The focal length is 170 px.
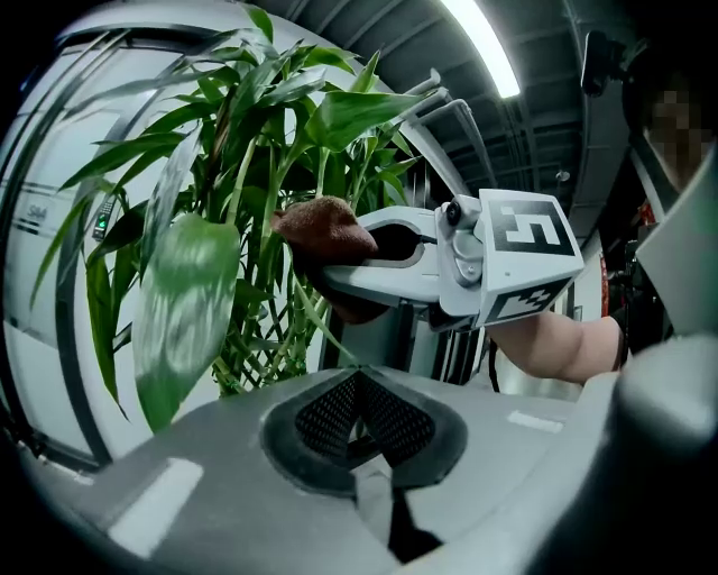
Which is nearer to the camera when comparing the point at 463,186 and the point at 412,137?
the point at 412,137

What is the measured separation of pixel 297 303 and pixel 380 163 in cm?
34.8

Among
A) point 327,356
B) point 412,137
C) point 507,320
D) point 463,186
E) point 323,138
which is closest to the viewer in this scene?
point 507,320

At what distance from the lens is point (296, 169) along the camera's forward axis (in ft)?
0.978

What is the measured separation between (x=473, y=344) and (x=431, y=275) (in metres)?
3.383

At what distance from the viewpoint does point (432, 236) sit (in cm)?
13.7

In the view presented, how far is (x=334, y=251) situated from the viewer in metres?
0.123

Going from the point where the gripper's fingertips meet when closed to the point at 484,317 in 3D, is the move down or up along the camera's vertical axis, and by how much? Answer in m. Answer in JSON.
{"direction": "up", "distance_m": 0.028}

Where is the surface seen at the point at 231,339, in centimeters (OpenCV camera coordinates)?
(-15.8, 7.2, 17.6)

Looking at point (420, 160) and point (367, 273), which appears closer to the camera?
point (367, 273)

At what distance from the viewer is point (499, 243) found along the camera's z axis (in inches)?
3.52

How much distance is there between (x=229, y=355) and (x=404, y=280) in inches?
11.22

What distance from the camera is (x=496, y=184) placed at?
172.4cm

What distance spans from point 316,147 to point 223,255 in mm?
217

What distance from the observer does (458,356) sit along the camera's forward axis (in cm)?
214.2

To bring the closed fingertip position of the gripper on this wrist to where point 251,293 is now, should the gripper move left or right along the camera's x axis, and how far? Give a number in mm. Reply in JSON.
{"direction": "left", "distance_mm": 130}

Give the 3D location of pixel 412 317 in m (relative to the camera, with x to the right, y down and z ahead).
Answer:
(0.399, 0.267, 1.238)

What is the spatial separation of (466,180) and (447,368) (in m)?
2.673

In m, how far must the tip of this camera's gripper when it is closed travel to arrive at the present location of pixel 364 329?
0.982

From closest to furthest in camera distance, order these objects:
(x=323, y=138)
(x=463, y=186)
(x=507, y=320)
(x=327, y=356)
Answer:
(x=507, y=320), (x=323, y=138), (x=327, y=356), (x=463, y=186)

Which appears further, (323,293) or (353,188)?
(353,188)

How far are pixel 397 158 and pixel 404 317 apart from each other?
1331mm

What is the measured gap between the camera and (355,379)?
0.314ft

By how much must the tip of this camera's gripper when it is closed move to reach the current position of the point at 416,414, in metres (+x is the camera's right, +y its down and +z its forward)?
(0.016, 0.002, -0.052)

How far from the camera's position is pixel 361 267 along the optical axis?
132mm

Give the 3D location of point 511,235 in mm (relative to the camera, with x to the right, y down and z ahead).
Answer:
(100, -31, 88)

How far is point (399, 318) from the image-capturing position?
1.293 meters
